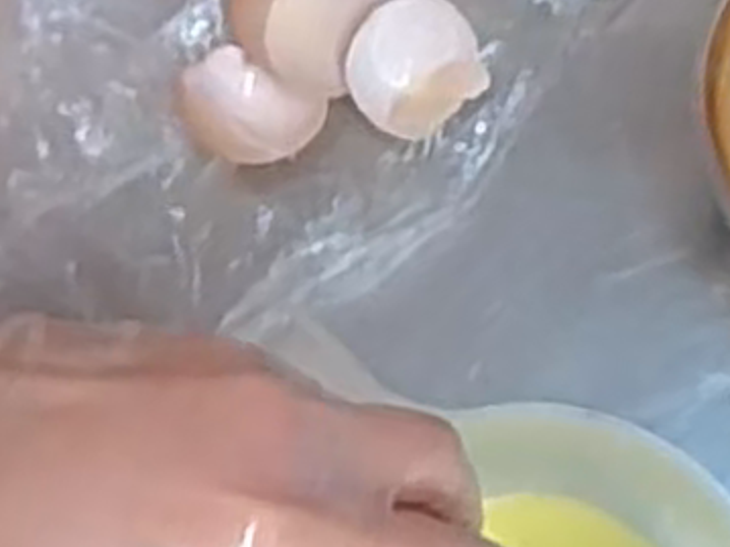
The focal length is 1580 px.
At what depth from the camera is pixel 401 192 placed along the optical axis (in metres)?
0.45

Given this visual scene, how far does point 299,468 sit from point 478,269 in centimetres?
17.6

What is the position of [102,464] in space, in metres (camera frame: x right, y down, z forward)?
(-0.043, 0.031, 0.269)

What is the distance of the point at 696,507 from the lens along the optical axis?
36.9cm

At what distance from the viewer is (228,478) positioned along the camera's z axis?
26.9 cm

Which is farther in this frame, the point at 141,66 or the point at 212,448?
the point at 141,66

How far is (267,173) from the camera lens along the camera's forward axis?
0.47 metres

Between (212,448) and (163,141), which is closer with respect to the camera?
(212,448)

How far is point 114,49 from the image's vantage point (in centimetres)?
47.3

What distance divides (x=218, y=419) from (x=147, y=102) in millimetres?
199

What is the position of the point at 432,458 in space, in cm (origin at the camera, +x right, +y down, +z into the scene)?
(1.3, 3.6, 30.8)

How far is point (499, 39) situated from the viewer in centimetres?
45.8

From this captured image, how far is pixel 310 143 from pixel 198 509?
0.701ft

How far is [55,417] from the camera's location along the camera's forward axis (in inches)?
10.81

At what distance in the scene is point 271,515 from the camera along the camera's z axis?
0.27m

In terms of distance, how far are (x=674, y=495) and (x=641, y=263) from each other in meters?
0.09

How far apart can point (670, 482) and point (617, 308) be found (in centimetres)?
8.2

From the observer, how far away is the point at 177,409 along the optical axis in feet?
0.91

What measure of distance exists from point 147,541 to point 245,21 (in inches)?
8.78

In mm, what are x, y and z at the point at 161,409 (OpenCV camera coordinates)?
(-34, 23, 277)
